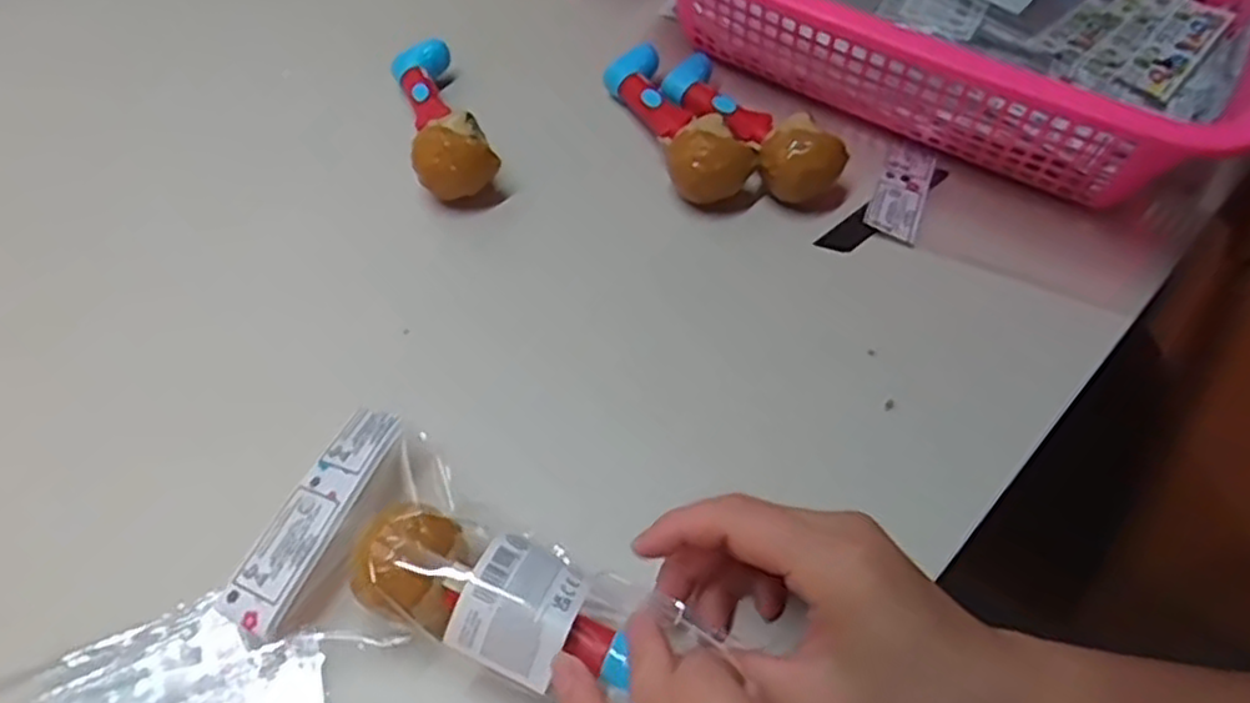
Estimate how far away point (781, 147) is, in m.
0.465
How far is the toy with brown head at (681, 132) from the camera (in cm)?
49.0
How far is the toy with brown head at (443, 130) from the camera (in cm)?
49.0
